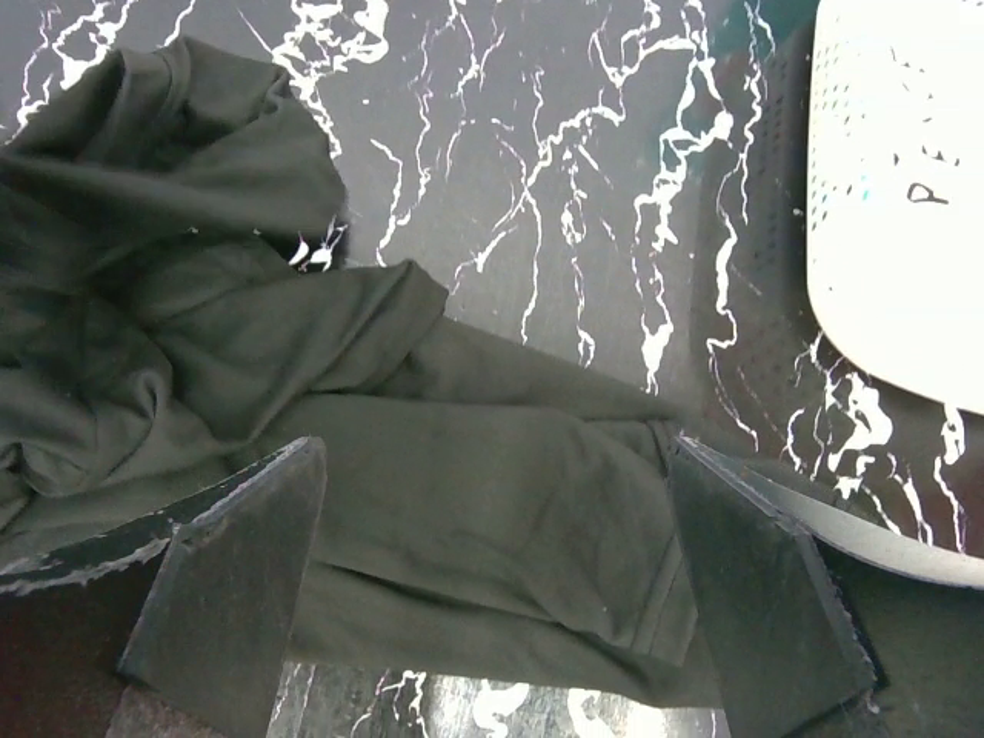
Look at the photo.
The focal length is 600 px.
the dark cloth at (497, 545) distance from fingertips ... 11.7 centimeters
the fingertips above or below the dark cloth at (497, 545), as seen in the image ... above
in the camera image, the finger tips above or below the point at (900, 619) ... above
